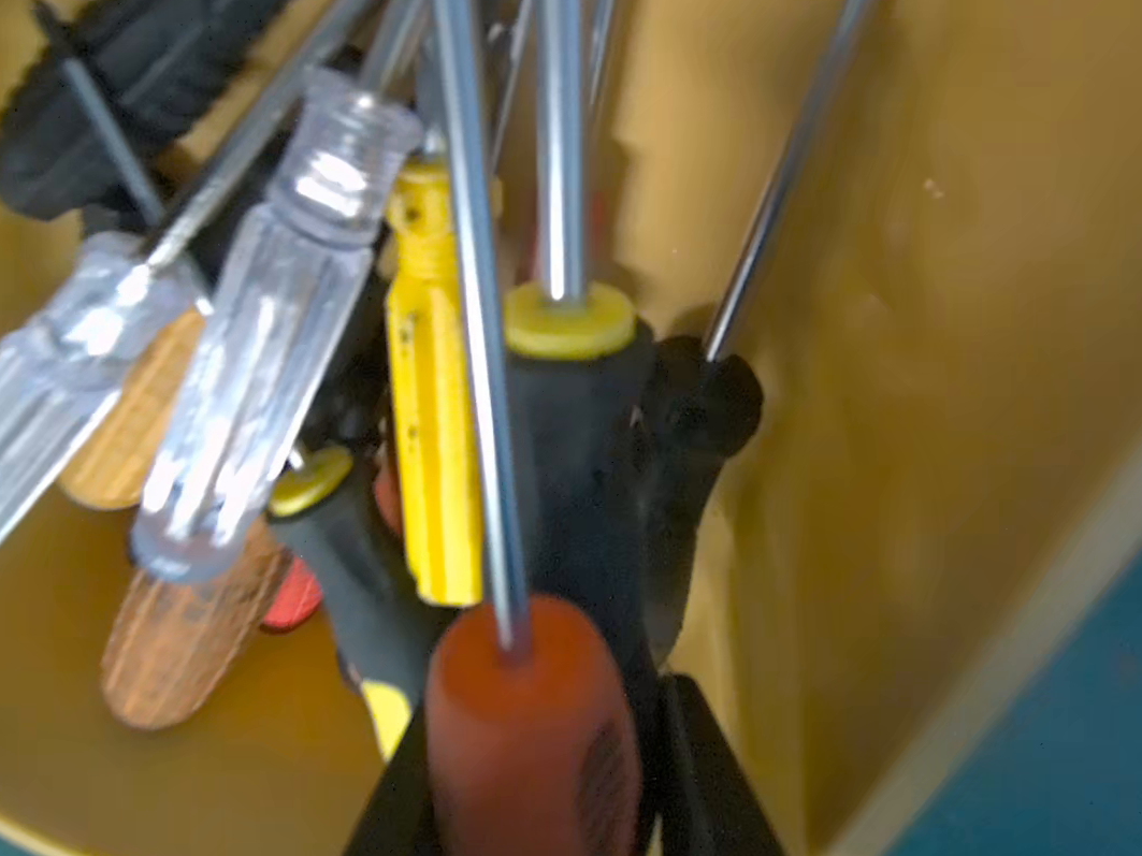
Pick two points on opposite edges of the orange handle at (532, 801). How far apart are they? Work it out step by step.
Physical size ~ 1.8 cm
Opposite edges: (435, 811), (639, 792)
Size in pixels = sqrt((639 - 435)**2 + (811 - 792)**2) = 205 px
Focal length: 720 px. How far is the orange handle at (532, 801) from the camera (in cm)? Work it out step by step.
Depth = focal length * physical size / size in pixels = 720 * 1.8 / 205 = 6.3 cm
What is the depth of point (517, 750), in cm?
6.1
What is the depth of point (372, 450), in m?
0.108
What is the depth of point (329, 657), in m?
0.151
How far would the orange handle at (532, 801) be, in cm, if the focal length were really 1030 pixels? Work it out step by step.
Depth = focal length * physical size / size in pixels = 1030 * 1.8 / 205 = 9.0 cm
